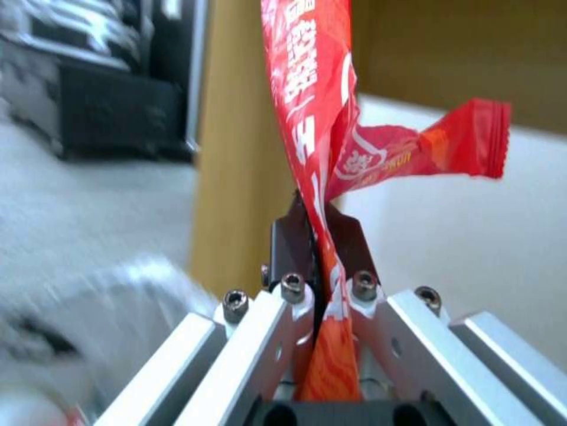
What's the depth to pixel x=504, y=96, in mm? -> That's 376 mm.
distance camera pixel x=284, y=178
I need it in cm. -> Roughly 43.1 cm from the viewpoint.
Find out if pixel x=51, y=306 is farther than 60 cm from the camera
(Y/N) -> N
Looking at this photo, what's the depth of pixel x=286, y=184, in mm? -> About 438 mm.
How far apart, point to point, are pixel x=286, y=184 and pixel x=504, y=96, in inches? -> About 12.1 in, straight-line.
